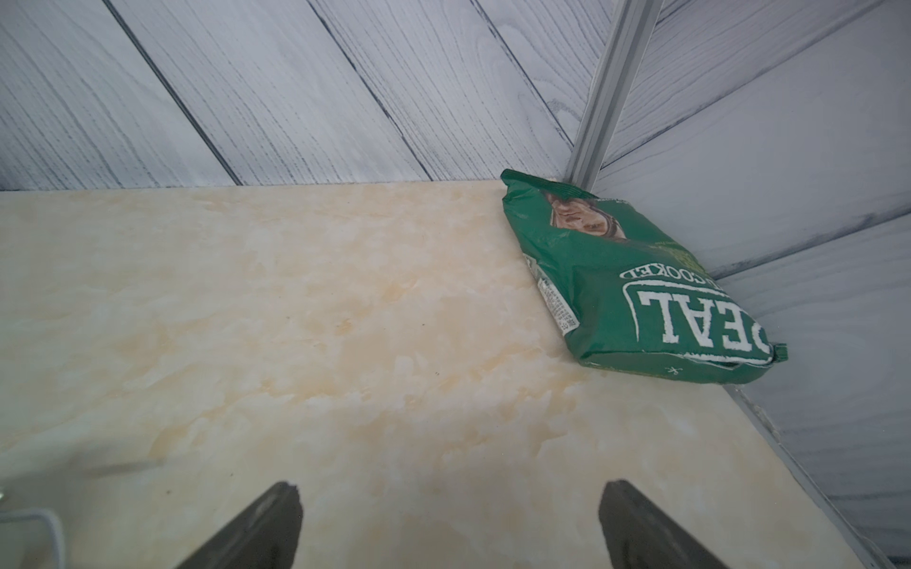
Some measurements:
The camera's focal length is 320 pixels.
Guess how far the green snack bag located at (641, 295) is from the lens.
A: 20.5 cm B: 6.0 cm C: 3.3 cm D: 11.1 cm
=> A
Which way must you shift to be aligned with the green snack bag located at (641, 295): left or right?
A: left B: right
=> B
